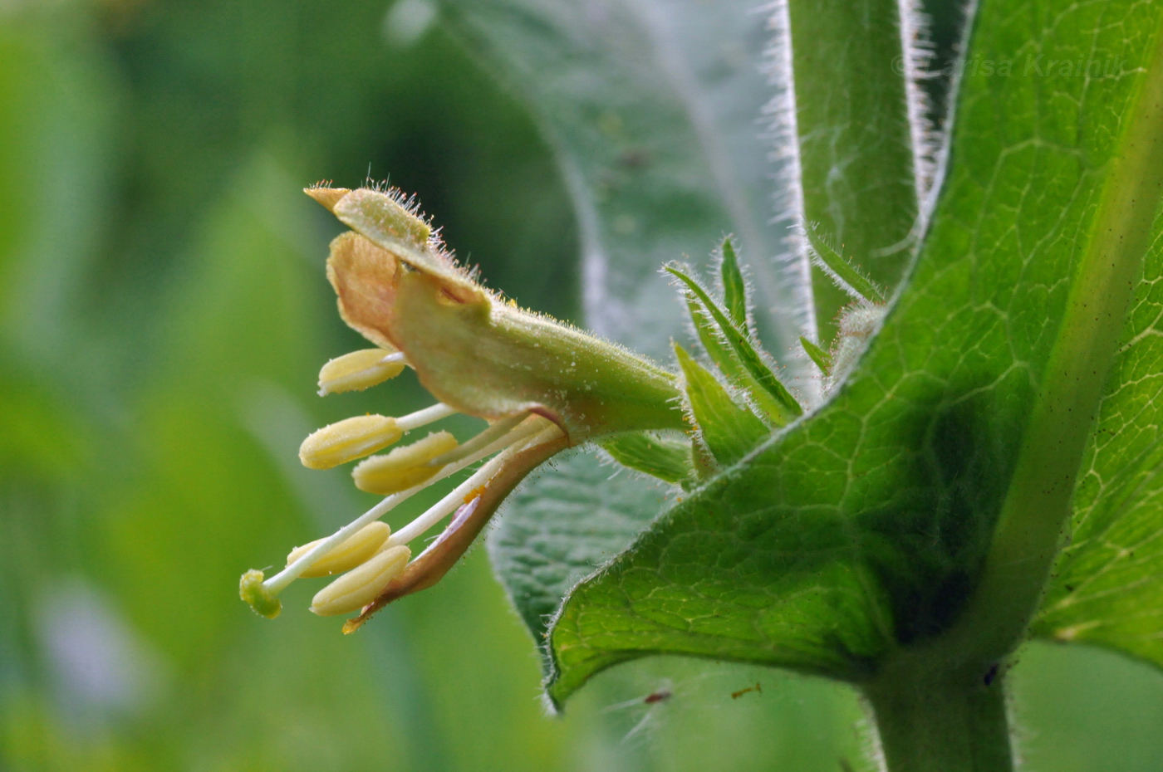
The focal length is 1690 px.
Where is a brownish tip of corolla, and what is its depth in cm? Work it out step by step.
Location: (459, 530)
Endpoints: (343, 632), (564, 437)
Size in pixels = sqrt((564 - 343)^2 + (632 - 437)^2) = 295 px
Physical size ≈ 1.4 cm
Distance from the camera = focal length * physical size / size in pixels = 1690 * 1.4 / 295 = 8.0 cm
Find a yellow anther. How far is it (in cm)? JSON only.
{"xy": [345, 551], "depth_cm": 8.4}
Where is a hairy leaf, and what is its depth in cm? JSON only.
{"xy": [718, 412], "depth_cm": 8.2}
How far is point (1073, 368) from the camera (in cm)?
8.3
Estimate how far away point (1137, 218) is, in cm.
7.9
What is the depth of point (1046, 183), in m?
0.077
